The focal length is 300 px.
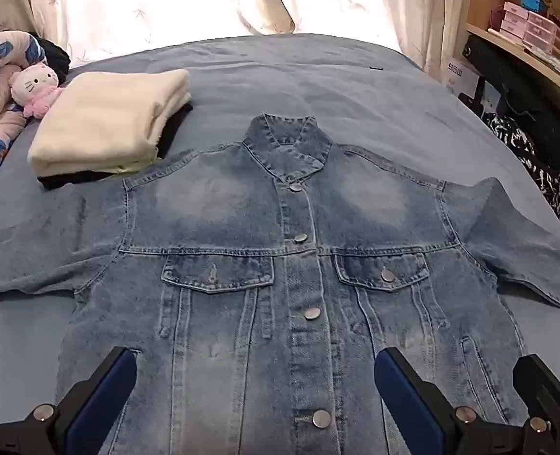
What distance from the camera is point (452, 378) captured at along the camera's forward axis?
24.8 cm

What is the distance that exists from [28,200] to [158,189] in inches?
11.96

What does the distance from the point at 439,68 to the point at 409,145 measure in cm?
103.7

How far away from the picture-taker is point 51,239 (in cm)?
36.2

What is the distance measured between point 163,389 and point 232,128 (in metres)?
0.474

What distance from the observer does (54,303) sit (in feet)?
0.948

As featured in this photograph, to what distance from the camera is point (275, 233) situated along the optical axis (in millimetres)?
372

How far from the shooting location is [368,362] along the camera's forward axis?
0.260m

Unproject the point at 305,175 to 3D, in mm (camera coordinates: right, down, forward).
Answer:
(40, -81, 457)

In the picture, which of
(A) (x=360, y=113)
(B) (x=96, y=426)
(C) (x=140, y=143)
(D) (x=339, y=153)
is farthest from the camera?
(A) (x=360, y=113)

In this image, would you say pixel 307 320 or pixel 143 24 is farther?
pixel 143 24

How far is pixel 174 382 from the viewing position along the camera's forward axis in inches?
9.41

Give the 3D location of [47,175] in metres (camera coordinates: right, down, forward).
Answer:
(-0.438, -0.117, 0.437)

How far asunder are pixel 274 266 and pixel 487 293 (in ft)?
0.953

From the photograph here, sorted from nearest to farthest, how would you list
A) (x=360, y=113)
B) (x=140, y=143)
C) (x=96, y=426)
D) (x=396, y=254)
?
(x=96, y=426) < (x=396, y=254) < (x=140, y=143) < (x=360, y=113)

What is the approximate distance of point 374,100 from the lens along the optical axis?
67.6cm

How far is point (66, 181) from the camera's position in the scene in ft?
1.499

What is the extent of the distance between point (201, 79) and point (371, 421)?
0.817 meters

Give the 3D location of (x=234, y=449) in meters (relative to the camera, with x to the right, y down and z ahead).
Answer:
(-0.035, 0.187, 0.200)

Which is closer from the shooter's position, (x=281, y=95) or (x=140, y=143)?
(x=140, y=143)

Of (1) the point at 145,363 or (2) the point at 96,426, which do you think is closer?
(2) the point at 96,426

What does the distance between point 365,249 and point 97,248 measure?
0.353 meters

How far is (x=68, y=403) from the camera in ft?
0.187
